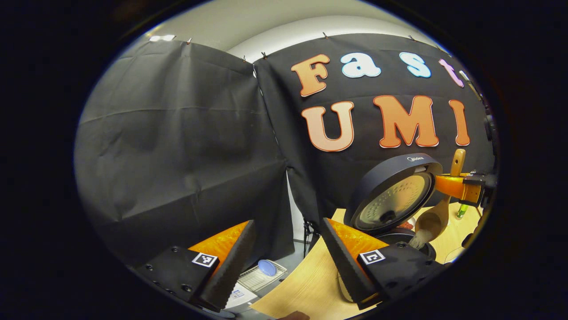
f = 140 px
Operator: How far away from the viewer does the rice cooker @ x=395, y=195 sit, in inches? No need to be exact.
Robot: I'd say 9 inches.
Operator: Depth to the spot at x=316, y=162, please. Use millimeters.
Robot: Approximately 950 millimeters.
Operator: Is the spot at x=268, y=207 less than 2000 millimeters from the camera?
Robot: Yes.
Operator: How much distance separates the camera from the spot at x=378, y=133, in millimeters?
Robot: Its depth is about 622 millimeters.
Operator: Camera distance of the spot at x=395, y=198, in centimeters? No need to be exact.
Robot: It's 22 centimeters away.
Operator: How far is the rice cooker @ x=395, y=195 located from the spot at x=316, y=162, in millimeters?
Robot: The distance is about 736 millimeters.
